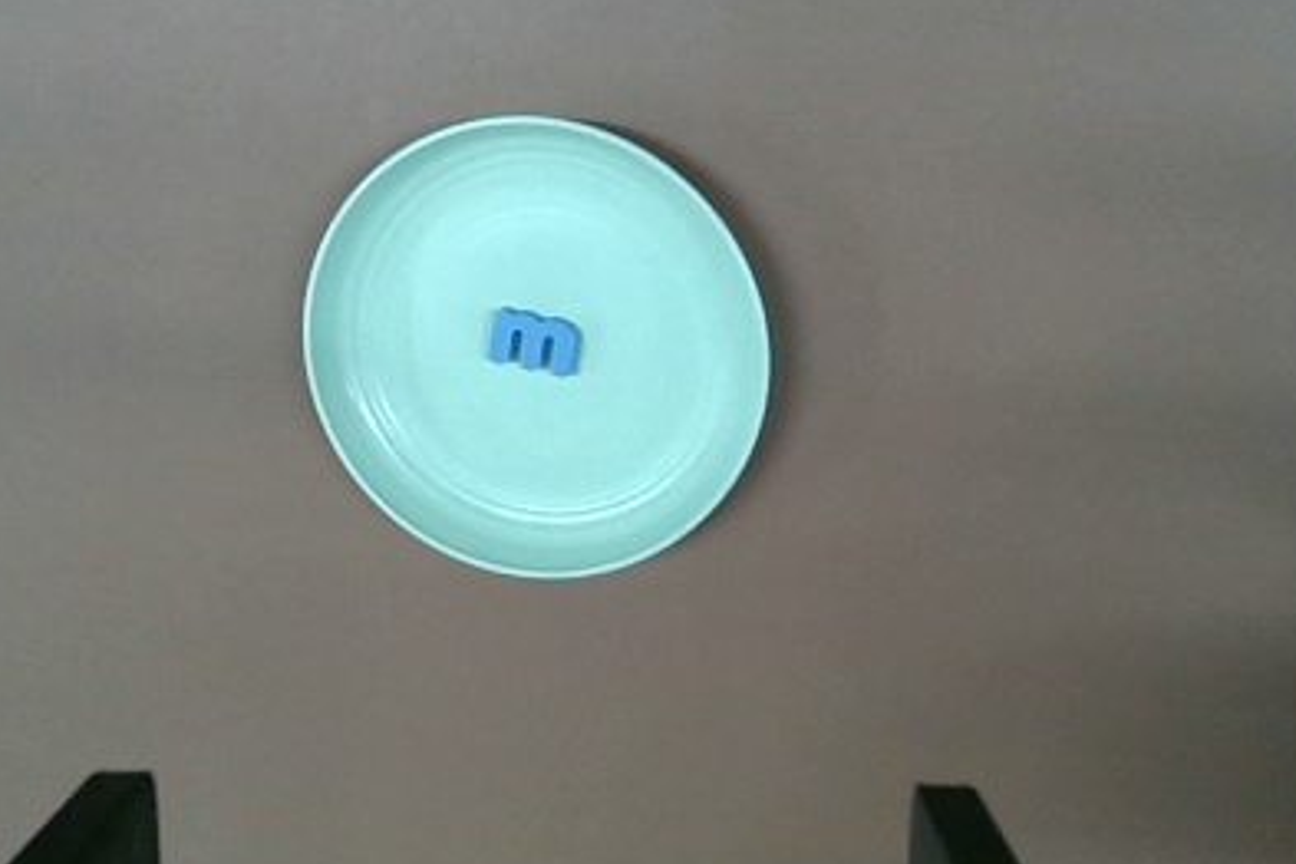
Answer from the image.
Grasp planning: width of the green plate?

20.0 cm wide.

